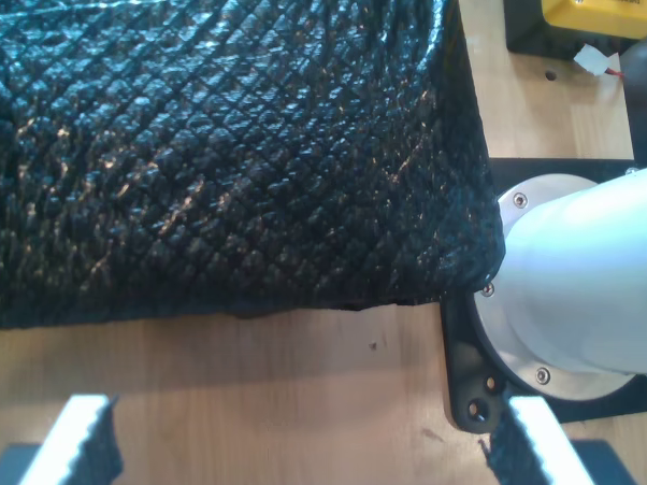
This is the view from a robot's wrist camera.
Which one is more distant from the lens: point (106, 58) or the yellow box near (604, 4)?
That would be the yellow box near (604, 4).

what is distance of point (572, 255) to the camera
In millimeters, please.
I'd say 295 millimeters.

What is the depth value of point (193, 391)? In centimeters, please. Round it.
Approximately 30 centimeters.

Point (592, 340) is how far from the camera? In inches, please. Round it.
Close to 11 inches.

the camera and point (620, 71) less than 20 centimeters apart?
No.

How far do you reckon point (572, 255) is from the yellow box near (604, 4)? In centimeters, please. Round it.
That's roughly 15 centimeters.

